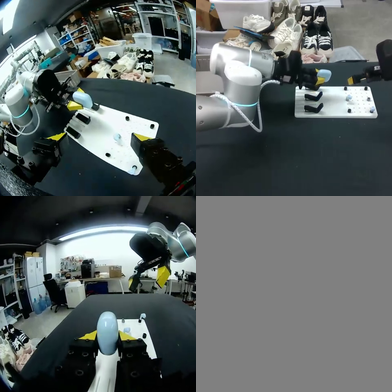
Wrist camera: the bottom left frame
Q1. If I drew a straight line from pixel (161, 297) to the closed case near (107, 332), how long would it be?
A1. Around 23.5 in, point to point.

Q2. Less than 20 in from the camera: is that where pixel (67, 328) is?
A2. yep

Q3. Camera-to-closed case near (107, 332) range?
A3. It's roughly 3.3 in from the lens.

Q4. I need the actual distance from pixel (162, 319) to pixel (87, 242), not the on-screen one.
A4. Around 137.3 in, point to point.

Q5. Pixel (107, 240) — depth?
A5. Pixel (107, 240) sits about 107.6 in away.

